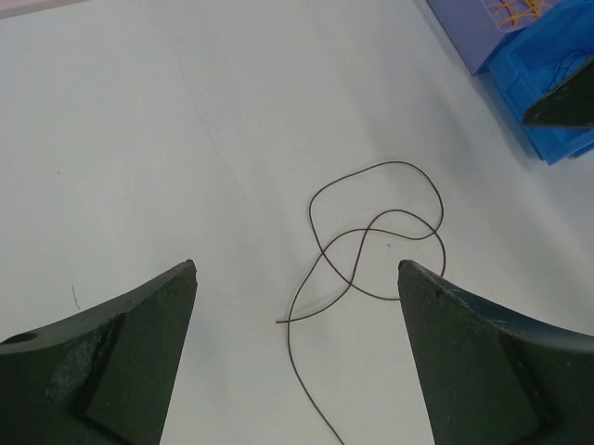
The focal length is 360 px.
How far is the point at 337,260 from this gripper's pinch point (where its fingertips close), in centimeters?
25.6

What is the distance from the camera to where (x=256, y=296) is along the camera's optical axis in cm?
38.3

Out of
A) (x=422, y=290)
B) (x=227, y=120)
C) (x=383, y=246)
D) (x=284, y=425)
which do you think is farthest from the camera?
(x=227, y=120)

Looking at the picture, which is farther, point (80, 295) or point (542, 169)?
point (542, 169)

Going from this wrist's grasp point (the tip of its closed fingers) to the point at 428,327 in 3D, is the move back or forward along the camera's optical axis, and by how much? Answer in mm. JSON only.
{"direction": "back", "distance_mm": 34}

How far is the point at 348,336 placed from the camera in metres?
0.377

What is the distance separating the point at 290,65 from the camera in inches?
18.74

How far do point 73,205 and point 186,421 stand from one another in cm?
25.9

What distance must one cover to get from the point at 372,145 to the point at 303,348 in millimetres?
253

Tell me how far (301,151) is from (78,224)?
0.263 metres

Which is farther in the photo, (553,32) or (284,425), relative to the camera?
(553,32)

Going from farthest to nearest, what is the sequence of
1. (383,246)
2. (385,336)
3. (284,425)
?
(383,246) > (385,336) > (284,425)

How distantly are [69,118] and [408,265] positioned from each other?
1.492 feet

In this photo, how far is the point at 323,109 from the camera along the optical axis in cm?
45.9

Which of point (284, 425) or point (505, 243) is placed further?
point (505, 243)

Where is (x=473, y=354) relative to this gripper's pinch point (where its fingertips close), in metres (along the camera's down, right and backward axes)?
(0.013, 0.043, 0.064)

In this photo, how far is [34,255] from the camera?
0.378m

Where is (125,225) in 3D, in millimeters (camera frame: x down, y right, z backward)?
(0, -191, -395)

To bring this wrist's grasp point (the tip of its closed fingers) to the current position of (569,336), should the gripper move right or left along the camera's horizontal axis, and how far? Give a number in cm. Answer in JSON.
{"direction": "right", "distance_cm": 5.8}

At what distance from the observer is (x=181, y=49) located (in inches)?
18.57

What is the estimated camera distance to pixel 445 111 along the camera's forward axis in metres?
0.471

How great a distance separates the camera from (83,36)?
467mm

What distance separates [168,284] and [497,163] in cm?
45.5

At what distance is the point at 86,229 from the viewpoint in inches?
15.39

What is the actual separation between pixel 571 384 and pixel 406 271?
0.277ft

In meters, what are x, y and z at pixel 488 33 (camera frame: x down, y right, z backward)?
(-0.236, 0.232, -0.442)

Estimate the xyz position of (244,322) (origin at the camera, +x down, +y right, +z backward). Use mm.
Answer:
(100, -57, -374)
